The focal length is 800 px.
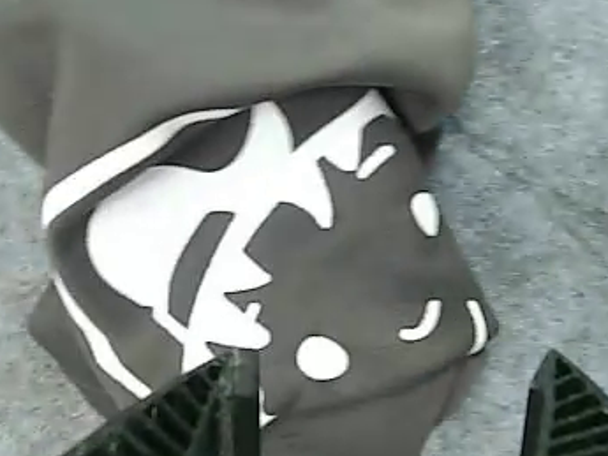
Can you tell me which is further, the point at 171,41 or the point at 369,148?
the point at 369,148

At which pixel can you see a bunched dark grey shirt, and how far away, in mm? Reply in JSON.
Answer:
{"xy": [268, 90], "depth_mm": 154}

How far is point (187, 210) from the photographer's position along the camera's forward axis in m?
0.178

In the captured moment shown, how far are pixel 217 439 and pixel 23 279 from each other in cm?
13.6

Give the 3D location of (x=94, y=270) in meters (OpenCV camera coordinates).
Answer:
(-0.048, 0.010, 0.183)

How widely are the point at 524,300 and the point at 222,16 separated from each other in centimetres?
12.6

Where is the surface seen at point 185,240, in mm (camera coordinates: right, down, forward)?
(-27, 3, 180)

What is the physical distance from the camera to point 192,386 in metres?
0.120

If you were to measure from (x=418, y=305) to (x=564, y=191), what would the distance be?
2.78 inches

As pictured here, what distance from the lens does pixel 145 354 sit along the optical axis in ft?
0.617

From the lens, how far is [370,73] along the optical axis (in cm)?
16.1

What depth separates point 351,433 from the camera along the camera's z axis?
19.3 cm

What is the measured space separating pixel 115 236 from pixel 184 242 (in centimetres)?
1.5

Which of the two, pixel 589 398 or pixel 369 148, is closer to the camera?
pixel 589 398

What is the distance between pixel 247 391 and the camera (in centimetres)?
11.7

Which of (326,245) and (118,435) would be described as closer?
(118,435)

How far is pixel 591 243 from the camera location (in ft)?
0.750

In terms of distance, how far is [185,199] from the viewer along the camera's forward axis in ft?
0.581
